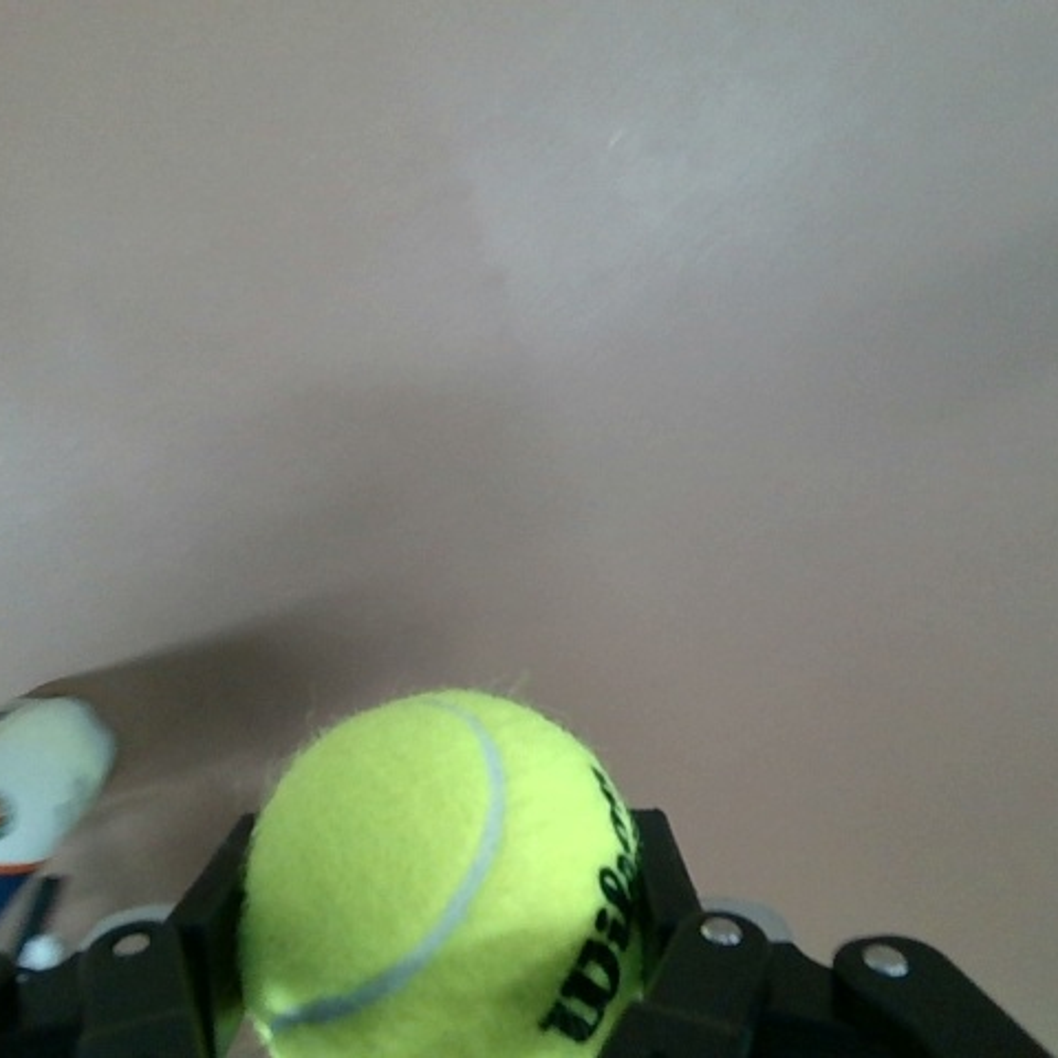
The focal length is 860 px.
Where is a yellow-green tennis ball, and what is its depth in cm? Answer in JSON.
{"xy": [446, 849], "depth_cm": 12.2}
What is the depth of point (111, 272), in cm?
43.3
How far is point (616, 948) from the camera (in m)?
0.126
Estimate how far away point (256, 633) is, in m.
0.482
